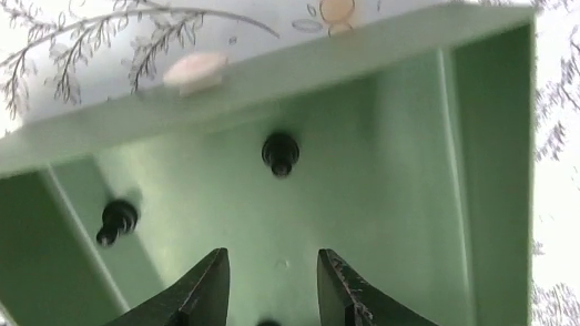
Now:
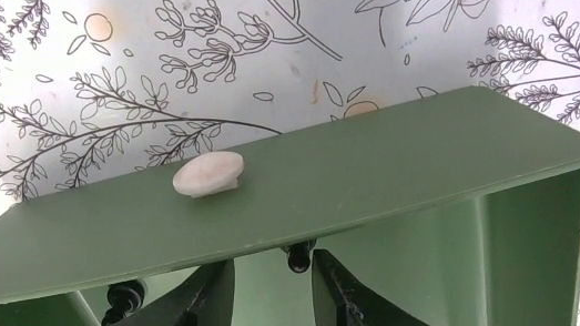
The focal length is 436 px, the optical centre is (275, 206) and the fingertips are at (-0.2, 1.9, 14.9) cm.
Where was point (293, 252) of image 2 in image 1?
[275, 155]
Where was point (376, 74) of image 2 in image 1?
out of view
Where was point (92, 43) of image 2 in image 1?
out of view
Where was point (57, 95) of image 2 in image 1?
out of view
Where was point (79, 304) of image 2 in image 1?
[64, 207]
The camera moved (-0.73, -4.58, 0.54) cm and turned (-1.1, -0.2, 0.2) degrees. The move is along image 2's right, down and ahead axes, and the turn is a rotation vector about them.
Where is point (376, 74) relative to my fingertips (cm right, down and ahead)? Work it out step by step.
Match in image 1: out of view, so can't triangulate
Estimated depth ≈ 14.8 cm
Right of the camera = (x - centre x) * depth / focal length = (376 - 275) * 14.8 / 436 = 3.4 cm
Down from the camera = (y - centre y) * depth / focal length = (74 - 206) * 14.8 / 436 = -4.5 cm
Offset = (right, down, depth) - fingertips = (3.4, -4.5, 14.8) - (-0.2, 1.9, 14.9) = (3.6, -6.4, -0.1) cm
Between the fingers? no
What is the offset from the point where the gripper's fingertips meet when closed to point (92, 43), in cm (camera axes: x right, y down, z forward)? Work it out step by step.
Match in image 1: out of view, so can't triangulate
Estimated depth ≈ 14.4 cm
Right of the camera = (x - centre x) * depth / focal length = (92 - 275) * 14.4 / 436 = -6.0 cm
Down from the camera = (y - centre y) * depth / focal length = (43 - 206) * 14.4 / 436 = -5.4 cm
Offset = (right, down, depth) - fingertips = (-6.0, -5.4, 14.4) - (-0.2, 1.9, 14.9) = (-5.8, -7.3, -0.5) cm
Between the fingers? no
